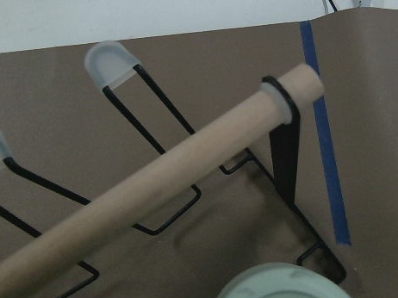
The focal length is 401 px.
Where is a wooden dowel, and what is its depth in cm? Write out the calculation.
Pixel: (140, 195)
Endpoints: (112, 188), (135, 221)
Size in the image = √((135 - 112)² + (221 - 188)²) = 40 px
Actual size ≈ 1.3 cm
Depth = focal length × actual size / size in the image = 401 × 1.3 / 40 = 13.0 cm
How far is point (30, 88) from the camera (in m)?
0.358
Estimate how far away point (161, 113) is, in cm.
33.9
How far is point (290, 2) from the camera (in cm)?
51.5
